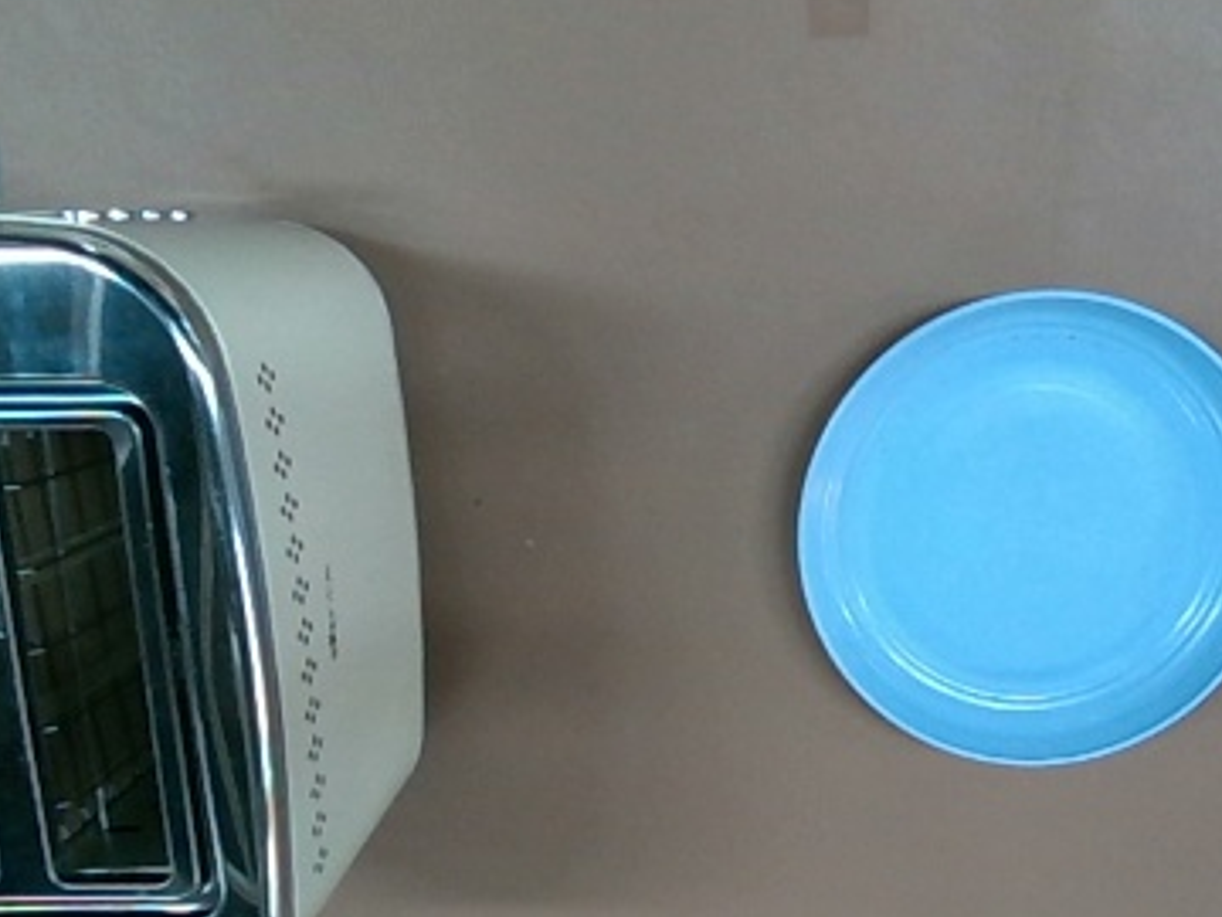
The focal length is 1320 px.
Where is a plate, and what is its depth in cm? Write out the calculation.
Pixel: (1040, 528)
Edge pixels: (1042, 293), (1042, 762)
Span in pixels = 762 - 293 = 469 px
Actual span ≈ 19.7 cm
Distance = focal length * actual span / span in pixels = 1320 * 19.7 / 469 = 55.4 cm
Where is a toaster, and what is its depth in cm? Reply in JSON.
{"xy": [144, 405], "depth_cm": 35.5}
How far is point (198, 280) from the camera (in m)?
0.370
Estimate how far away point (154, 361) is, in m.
0.351
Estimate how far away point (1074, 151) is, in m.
0.517
